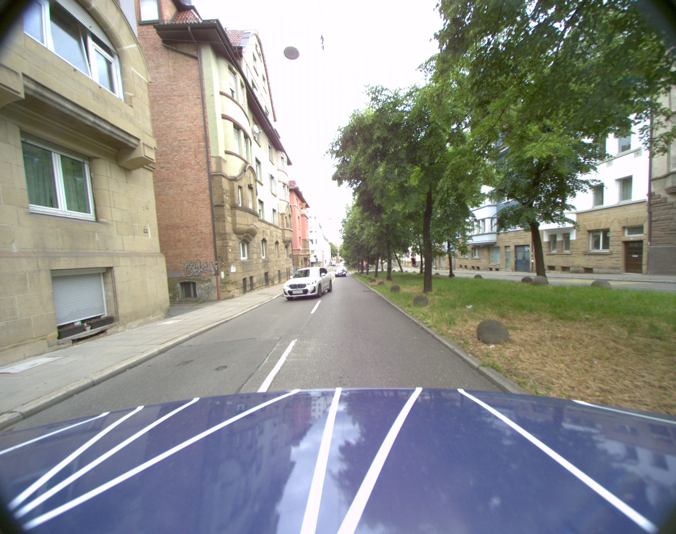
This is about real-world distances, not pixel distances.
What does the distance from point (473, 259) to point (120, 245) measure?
3683 centimetres

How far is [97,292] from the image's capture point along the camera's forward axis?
21.4ft

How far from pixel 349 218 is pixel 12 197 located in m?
28.7

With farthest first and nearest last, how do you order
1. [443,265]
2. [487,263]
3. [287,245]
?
[443,265], [487,263], [287,245]

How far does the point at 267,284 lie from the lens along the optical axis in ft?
68.2

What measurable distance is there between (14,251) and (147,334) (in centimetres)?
329

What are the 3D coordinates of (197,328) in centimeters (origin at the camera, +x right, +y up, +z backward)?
(-444, -185, -742)

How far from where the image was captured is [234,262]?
1414cm

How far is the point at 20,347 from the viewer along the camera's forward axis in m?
4.70

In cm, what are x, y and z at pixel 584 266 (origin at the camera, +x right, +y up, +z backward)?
(1870, 21, -1807)

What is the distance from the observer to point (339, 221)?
31.2 metres

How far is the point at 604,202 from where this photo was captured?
16.5 m

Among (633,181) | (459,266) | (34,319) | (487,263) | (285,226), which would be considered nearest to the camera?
(34,319)

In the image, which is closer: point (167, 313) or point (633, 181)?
point (167, 313)

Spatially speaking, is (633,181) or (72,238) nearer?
(72,238)

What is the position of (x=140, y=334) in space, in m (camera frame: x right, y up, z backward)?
(-5.91, -1.92, -7.07)

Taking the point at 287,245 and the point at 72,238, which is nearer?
the point at 72,238

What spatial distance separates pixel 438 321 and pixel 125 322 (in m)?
8.88

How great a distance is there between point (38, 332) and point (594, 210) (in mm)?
28204

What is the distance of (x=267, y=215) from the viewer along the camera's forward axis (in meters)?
21.2

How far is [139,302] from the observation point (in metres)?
7.50

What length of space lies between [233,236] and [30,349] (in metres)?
9.94

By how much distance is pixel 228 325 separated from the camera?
8.12 metres
